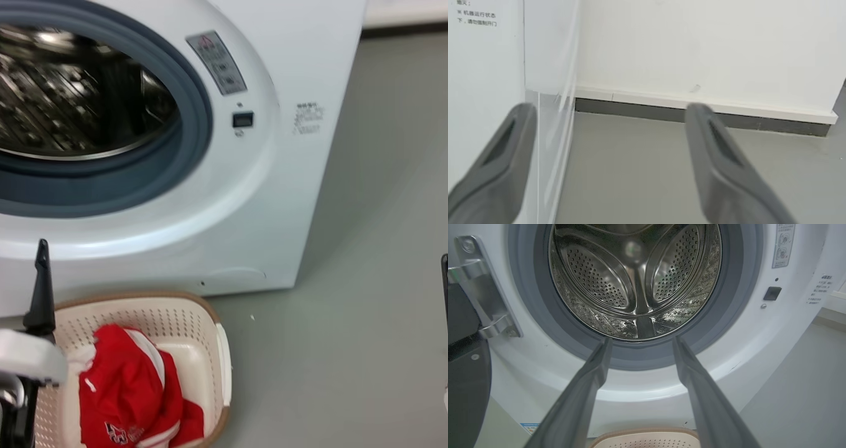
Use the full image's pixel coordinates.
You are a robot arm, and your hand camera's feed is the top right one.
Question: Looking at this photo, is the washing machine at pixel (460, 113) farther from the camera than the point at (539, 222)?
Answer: No.

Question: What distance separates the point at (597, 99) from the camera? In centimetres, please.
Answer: 101.7 cm.

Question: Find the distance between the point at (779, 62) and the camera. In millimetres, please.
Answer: 979 mm.

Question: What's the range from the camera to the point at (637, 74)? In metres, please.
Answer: 0.986 m.

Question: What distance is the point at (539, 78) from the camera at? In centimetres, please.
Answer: 36.4 cm.

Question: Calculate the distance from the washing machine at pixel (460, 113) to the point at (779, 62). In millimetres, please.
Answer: 831 mm.

